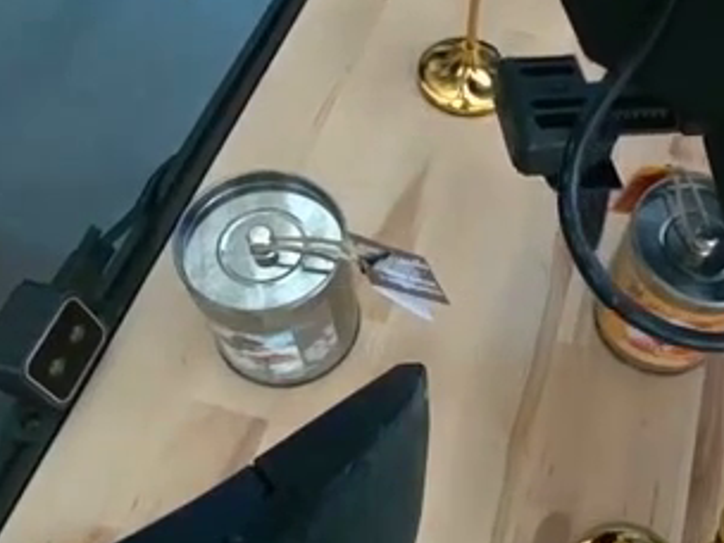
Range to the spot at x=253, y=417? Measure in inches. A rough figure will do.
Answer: The camera is 17 in from the spot at x=253, y=417.
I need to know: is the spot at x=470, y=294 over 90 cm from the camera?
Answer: No
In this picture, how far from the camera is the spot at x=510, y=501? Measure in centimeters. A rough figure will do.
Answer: Depth: 39 cm.
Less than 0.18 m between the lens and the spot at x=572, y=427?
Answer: No
